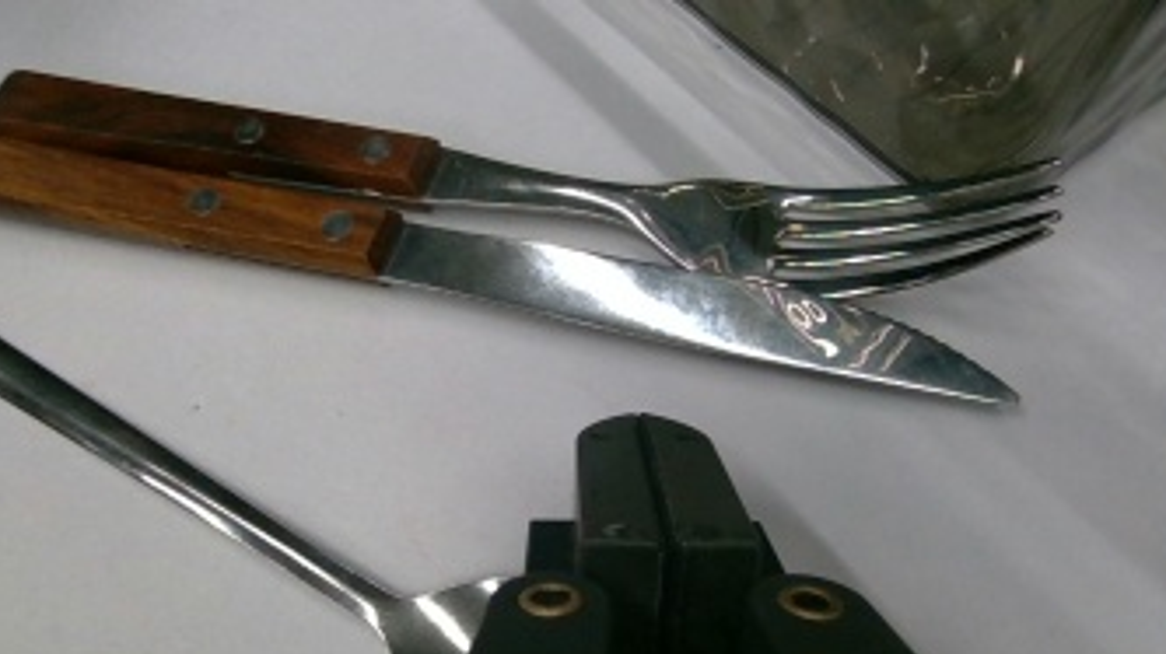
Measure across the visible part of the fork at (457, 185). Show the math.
Real size ≈ 17.3 cm
Edges: (111, 155), (1038, 237)
Size in the image = √((1038 − 111)² + (237 − 155)²) = 931 px
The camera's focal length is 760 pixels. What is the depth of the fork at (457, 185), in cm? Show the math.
Distance from the camera = focal length × real size ÷ size in the image = 760 × 17.3 ÷ 931 = 14.1 cm
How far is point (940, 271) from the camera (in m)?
0.13
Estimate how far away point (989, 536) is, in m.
0.11
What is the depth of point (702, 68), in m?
0.15
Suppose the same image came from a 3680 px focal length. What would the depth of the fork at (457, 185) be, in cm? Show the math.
Distance from the camera = focal length × real size ÷ size in the image = 3680 × 17.3 ÷ 931 = 68.4 cm
